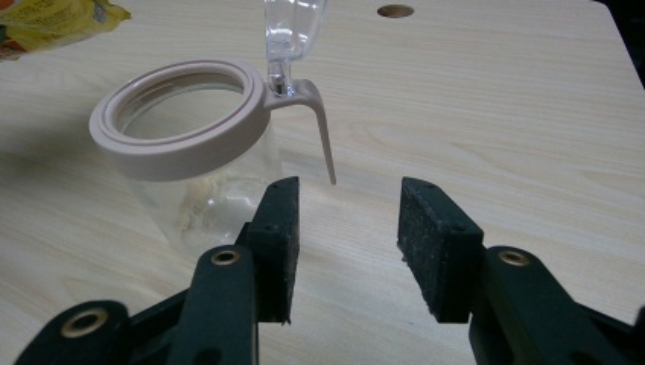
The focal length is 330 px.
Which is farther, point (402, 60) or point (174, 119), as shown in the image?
point (402, 60)

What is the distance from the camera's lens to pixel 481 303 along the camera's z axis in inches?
2.83

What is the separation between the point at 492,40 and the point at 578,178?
21.6 cm

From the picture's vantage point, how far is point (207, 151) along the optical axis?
0.437ft

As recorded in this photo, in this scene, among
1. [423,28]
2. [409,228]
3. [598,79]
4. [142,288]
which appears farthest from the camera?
[423,28]

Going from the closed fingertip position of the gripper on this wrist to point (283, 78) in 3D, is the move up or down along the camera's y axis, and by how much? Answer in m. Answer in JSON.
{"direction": "up", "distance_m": 0.053}

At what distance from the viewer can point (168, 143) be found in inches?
5.11

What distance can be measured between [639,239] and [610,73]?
7.84 inches

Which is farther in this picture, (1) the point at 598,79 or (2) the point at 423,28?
(2) the point at 423,28

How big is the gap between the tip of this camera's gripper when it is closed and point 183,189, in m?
0.075

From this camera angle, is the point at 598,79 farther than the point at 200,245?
Yes

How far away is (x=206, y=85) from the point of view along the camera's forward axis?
182mm

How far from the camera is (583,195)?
0.213 metres

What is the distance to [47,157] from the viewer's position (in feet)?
0.920

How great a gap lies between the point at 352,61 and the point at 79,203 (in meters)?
0.281

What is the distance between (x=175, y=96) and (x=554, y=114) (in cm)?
28.7

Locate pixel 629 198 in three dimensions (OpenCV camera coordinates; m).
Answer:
(0.195, 0.010, 0.209)

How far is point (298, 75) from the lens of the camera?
0.345 meters

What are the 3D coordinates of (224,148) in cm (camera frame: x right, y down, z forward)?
(-4.0, -1.4, 13.7)

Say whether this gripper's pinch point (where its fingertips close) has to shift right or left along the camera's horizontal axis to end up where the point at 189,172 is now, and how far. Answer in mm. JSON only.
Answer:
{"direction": "left", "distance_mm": 63}

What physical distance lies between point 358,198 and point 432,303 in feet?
0.479

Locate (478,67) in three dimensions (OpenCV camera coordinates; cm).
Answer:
(15.7, -11.5, 33.1)

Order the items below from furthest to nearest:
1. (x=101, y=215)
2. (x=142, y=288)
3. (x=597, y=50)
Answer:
(x=597, y=50), (x=101, y=215), (x=142, y=288)

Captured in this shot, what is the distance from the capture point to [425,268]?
3.29 inches

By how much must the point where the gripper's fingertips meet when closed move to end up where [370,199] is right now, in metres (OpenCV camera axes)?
(0.024, 0.005, 0.111)

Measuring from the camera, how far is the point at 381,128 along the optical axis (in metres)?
0.275
